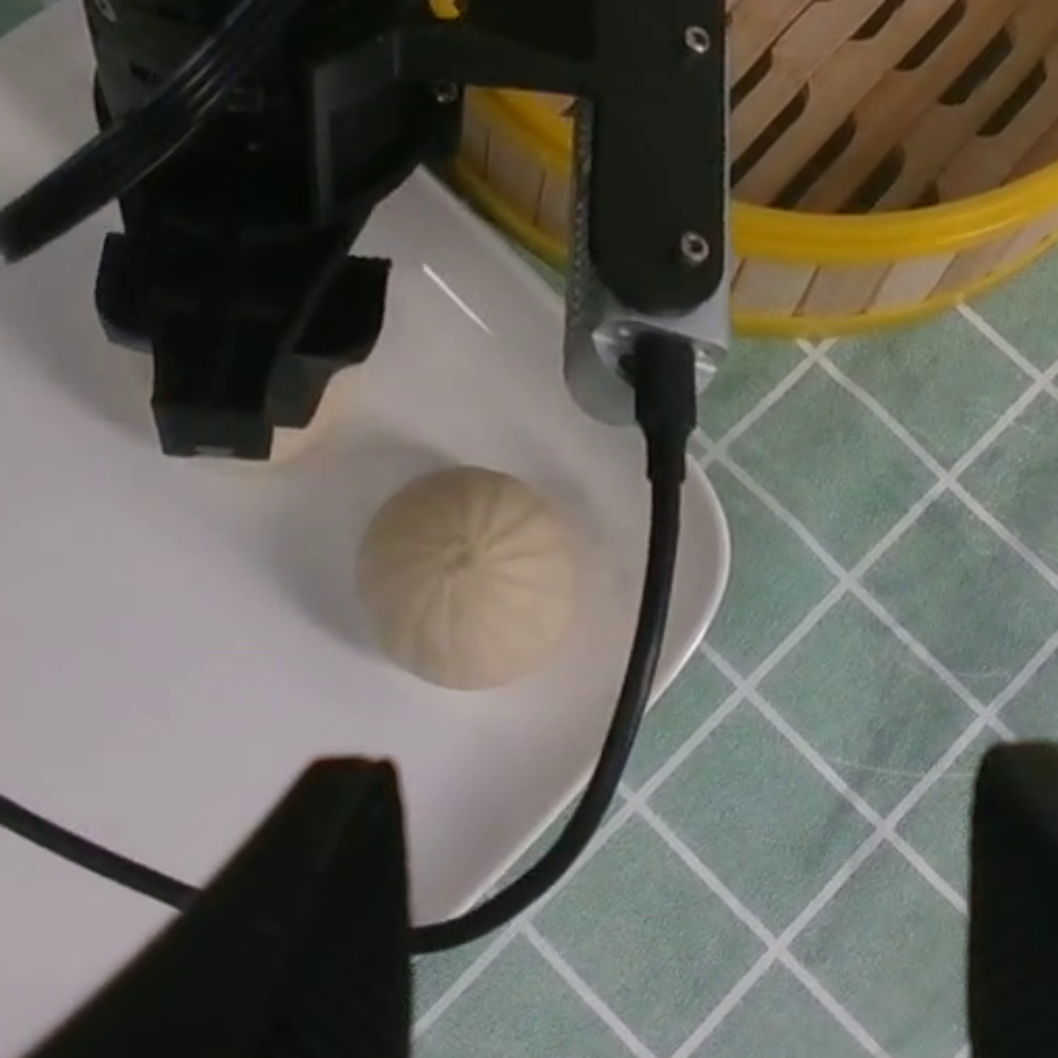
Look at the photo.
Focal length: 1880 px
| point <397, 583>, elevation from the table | 3.7 centimetres. |
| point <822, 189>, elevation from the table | 2.5 centimetres. |
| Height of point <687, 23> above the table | 16.7 centimetres. |
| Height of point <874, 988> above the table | 0.0 centimetres. |
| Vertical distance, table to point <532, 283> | 2.0 centimetres. |
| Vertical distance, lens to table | 46.8 centimetres. |
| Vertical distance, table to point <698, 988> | 0.0 centimetres. |
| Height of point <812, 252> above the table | 5.8 centimetres. |
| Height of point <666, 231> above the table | 17.4 centimetres. |
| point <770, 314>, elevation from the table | 1.7 centimetres. |
